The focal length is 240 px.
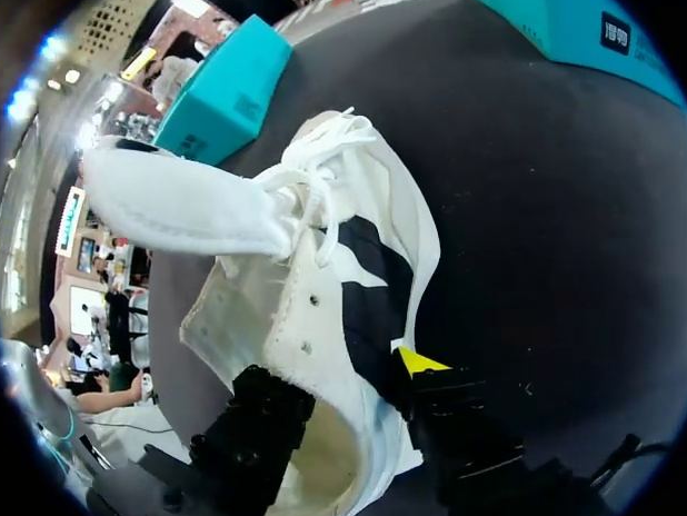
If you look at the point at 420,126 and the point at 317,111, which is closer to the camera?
the point at 420,126

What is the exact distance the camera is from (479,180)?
0.141m

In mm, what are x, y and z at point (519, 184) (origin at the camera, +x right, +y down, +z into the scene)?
(123, -53, 125)

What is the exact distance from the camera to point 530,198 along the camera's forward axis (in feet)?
0.392

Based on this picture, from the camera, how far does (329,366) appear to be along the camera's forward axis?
0.072 meters

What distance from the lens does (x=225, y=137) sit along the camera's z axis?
300 millimetres

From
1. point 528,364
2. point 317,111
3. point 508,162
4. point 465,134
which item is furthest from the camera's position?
point 317,111

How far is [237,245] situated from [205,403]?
14.87 inches

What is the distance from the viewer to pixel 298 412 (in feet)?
0.216

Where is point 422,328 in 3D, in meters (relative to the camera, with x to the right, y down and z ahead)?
(0.053, 0.048, 0.146)

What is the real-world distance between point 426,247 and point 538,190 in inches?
3.82

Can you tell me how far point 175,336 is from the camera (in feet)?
1.226

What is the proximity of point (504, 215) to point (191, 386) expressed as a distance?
1.654ft

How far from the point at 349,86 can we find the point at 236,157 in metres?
0.217

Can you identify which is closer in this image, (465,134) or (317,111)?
(465,134)

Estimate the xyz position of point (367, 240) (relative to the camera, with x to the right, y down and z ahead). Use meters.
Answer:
(0.011, -0.008, 0.111)

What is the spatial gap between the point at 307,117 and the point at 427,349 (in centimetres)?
28.6

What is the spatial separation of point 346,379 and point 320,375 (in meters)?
0.010

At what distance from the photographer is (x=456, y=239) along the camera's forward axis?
145 millimetres

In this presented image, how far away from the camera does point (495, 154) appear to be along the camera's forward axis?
0.449 feet

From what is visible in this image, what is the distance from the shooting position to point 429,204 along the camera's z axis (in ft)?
0.523

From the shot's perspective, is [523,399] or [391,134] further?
[391,134]

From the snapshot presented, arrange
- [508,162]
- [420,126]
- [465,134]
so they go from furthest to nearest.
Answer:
[420,126] → [465,134] → [508,162]
